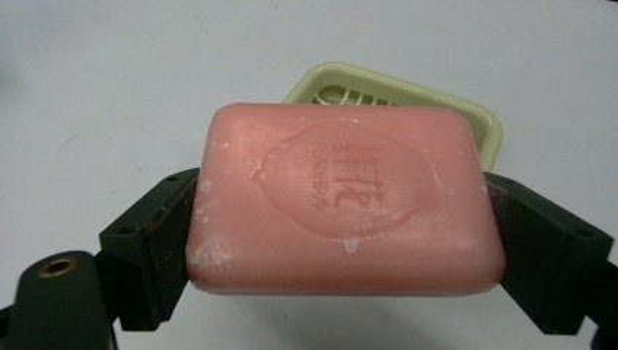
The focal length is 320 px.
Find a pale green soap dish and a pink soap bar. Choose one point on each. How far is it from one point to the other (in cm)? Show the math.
Pale green soap dish: at (335, 83), depth ≈ 21.4 cm
Pink soap bar: at (341, 207), depth ≈ 7.3 cm
Difference in the image plane ≈ 7.0 cm
Depth difference = 21.4 - 7.3 = 14.1 cm
Straight-line distance = sqrt(difference in the image plane^2 + depth difference^2) = sqrt(7.0^2 + 14.1^2) = 15.7 cm
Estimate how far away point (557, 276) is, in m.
0.065
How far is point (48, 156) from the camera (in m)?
0.229
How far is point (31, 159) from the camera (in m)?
0.228
